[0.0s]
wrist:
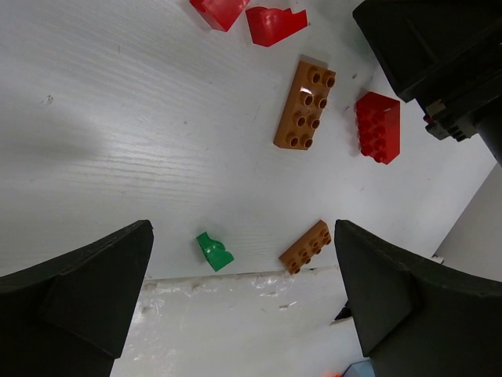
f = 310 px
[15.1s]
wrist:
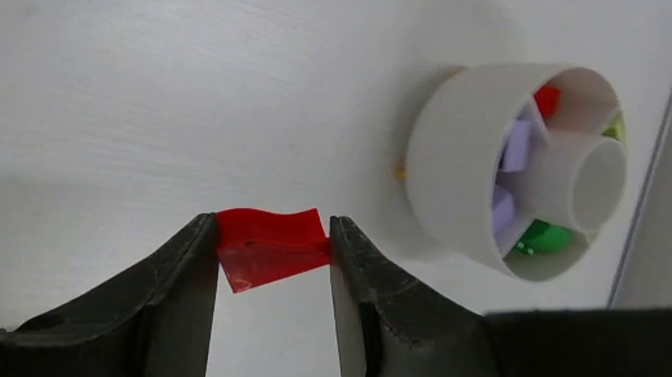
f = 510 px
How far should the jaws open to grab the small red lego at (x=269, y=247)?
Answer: 20 millimetres
